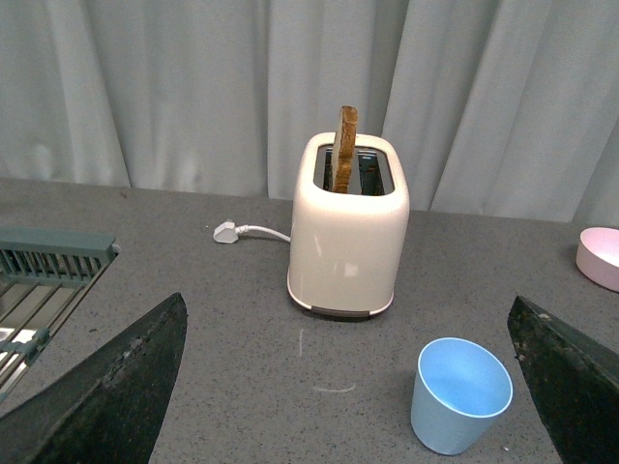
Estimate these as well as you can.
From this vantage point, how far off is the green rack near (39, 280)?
Approximately 58.7 centimetres.
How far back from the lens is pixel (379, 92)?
63.4 centimetres from the camera.
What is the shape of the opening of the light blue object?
The opening of the light blue object is round.
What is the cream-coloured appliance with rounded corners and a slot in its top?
A toaster
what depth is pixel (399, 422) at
About 37.6 centimetres.
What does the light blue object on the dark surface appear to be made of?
Plastic or ceramic
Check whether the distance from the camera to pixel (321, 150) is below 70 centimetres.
yes
